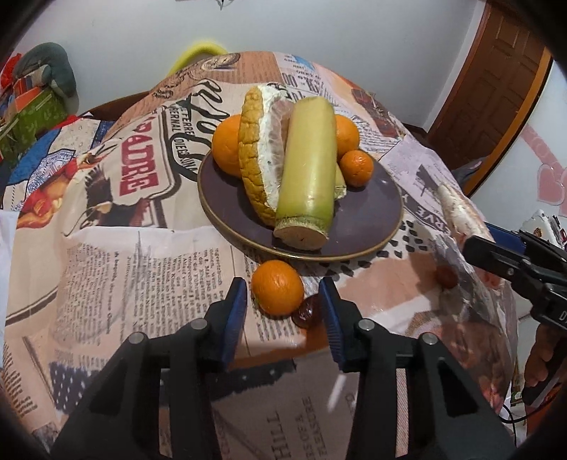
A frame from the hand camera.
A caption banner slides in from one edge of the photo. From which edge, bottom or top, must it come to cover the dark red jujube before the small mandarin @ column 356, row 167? Bottom
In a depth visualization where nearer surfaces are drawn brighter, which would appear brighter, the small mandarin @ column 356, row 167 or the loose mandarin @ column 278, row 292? The loose mandarin
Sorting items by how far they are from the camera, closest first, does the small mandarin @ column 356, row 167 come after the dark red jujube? Yes
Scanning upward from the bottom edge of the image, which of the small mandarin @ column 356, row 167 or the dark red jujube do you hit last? The small mandarin
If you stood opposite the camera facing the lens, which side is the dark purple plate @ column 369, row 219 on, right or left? Left
